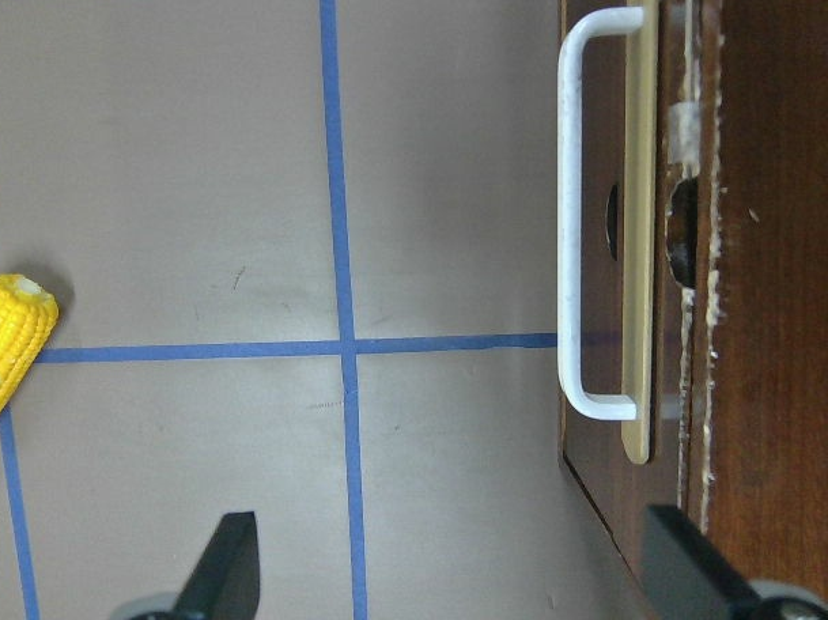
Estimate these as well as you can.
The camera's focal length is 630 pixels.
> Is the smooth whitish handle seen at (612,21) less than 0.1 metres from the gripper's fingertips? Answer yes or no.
No.
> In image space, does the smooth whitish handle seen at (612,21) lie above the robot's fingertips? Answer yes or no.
Yes.
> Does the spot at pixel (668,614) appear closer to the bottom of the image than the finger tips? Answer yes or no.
Yes.
